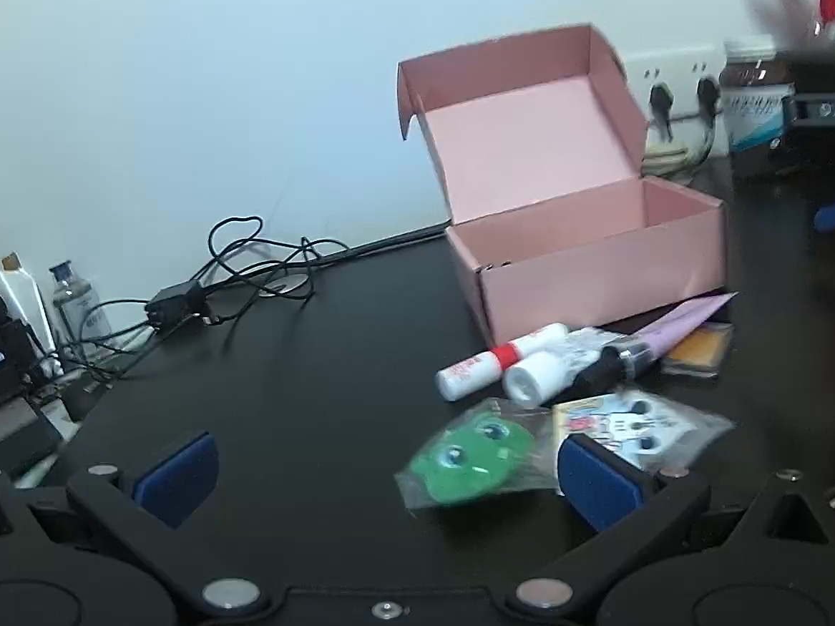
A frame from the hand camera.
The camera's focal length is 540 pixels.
**To head to the pink cardboard box near (535,129), should the green toy packet move down or up in the image?**
Up

**Does the green toy packet have a width larger than 1 in? True or false?**
True

**If the gripper picked up the pink cardboard box near (535,129), would it bring it closer to the camera or farther from the camera to place it at the green toy packet?**
Closer

